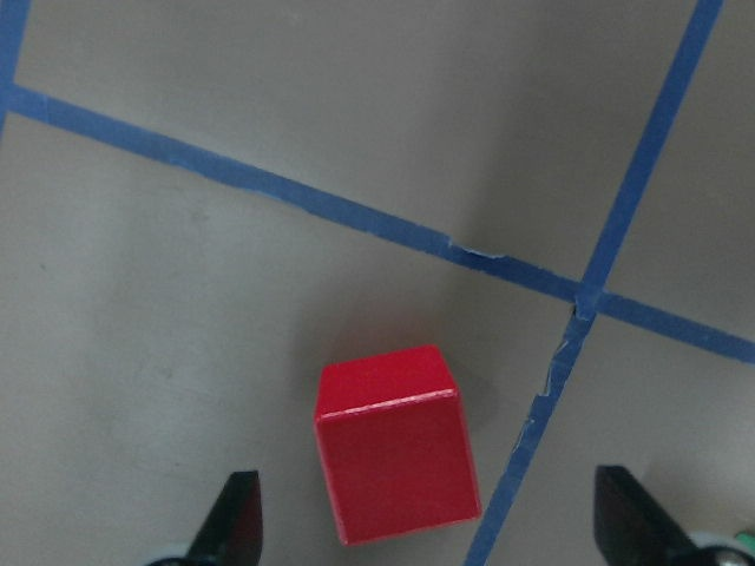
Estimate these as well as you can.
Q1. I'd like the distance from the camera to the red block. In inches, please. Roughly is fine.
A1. The red block sits about 7 inches away.

